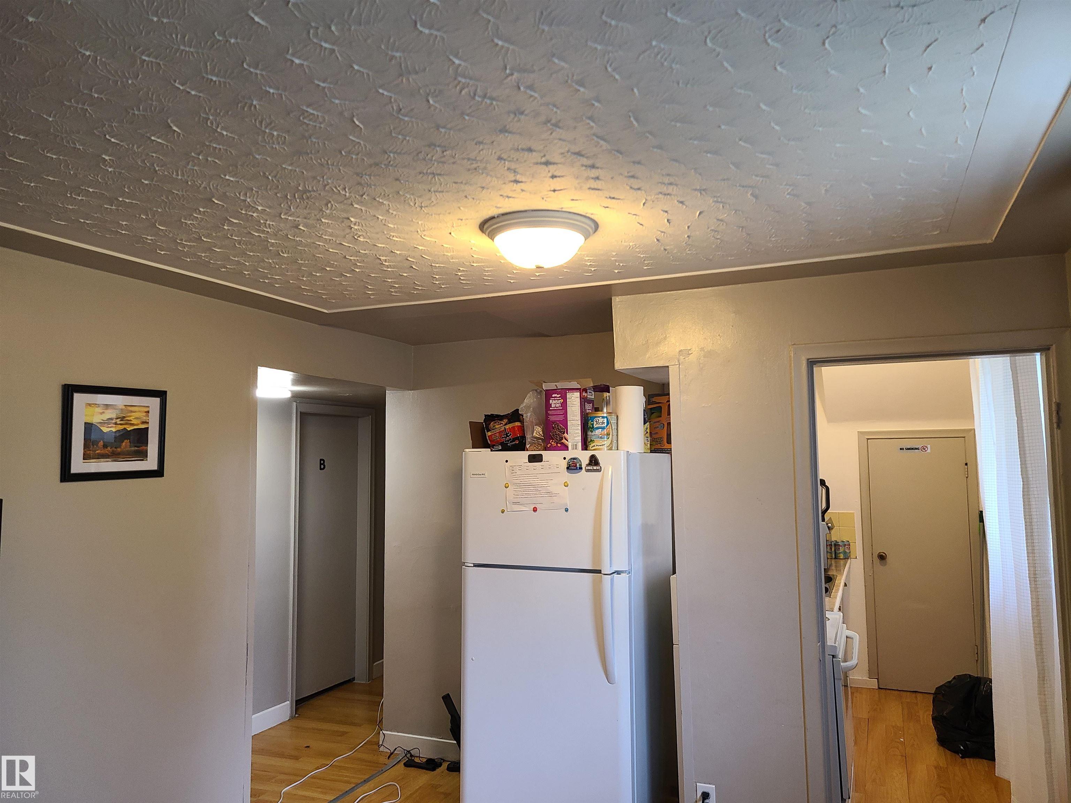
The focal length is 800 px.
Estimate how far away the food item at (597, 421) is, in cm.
356.5
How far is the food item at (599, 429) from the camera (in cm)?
343.3
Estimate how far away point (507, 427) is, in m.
3.547
